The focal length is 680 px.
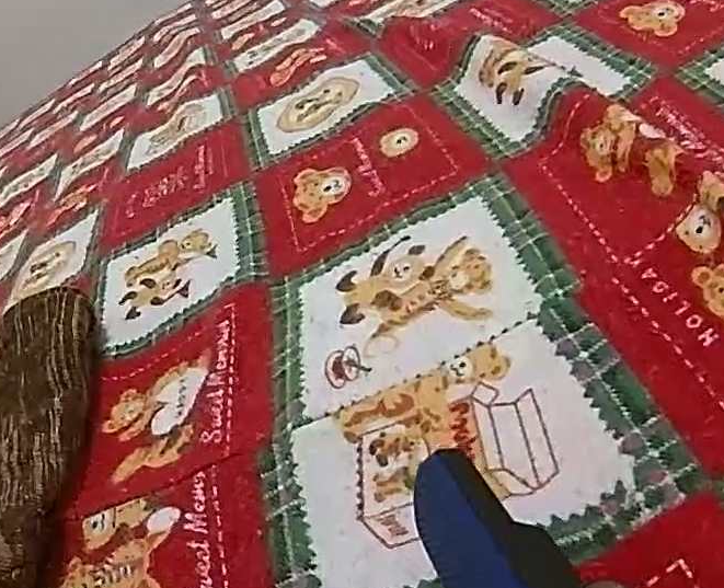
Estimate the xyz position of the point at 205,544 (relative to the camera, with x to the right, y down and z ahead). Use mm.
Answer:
(-38, 65, 162)

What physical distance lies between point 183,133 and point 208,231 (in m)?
0.153

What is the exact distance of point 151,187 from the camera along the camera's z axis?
14.70 inches

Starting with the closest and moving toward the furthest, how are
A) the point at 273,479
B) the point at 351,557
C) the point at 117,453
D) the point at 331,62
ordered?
1. the point at 351,557
2. the point at 273,479
3. the point at 117,453
4. the point at 331,62

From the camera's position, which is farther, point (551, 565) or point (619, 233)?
point (619, 233)

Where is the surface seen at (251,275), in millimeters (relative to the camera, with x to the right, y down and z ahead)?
(-42, -7, 255)

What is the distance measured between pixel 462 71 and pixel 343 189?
0.091 m

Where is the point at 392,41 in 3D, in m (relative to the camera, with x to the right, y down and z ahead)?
(0.023, -0.148, 0.382)

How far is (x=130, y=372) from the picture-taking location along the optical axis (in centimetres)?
24.1

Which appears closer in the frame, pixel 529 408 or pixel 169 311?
pixel 529 408

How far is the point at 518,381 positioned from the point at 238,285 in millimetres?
130

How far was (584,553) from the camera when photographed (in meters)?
0.120

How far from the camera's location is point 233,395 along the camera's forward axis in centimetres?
20.5

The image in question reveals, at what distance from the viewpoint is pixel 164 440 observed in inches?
7.89

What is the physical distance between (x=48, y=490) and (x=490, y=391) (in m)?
0.137

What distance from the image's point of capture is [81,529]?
18.4cm

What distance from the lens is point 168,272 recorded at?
29.0 centimetres

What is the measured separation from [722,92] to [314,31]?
34.1cm

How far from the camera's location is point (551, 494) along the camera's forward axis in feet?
0.441

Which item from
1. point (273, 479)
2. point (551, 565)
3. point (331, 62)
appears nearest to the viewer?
point (551, 565)

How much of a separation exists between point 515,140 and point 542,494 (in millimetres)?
153

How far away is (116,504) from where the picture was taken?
187 mm
